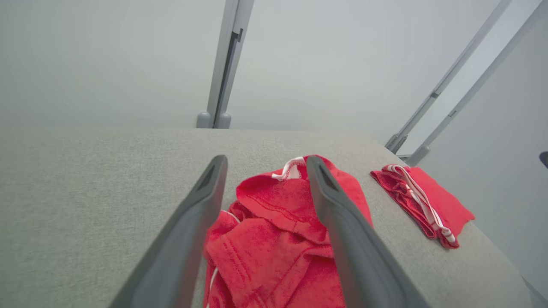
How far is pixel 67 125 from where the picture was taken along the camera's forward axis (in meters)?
0.523

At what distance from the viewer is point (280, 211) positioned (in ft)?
0.629

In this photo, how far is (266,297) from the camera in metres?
0.144

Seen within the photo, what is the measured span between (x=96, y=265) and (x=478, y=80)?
140.4 centimetres

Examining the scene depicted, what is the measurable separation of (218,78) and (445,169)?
1.194 meters

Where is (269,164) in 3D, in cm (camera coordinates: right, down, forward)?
(-0.5, 2.9, 35.3)

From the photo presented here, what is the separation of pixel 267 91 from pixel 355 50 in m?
0.339

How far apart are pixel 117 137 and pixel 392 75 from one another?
0.972 meters

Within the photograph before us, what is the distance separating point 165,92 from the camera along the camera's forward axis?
22.51 inches

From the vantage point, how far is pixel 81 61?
0.453 metres

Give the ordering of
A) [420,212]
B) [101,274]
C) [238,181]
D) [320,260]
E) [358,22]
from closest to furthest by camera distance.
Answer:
[320,260], [101,274], [238,181], [420,212], [358,22]

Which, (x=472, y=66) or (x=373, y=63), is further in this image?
(x=472, y=66)

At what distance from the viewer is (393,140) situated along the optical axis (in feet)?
4.026

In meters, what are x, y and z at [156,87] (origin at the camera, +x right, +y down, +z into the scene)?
(-0.310, -0.162, 0.554)

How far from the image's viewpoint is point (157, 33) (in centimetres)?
47.8

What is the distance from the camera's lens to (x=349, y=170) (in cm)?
42.4

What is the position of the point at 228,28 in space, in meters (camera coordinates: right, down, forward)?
(-0.113, -0.307, 0.535)

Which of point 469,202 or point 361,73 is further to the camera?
point 469,202

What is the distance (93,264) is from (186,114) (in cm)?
52.2

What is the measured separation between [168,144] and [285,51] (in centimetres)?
46.2

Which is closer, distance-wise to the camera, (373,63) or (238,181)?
(238,181)

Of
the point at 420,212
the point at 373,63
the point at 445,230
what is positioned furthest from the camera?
the point at 373,63

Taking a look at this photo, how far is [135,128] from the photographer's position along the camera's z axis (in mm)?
344
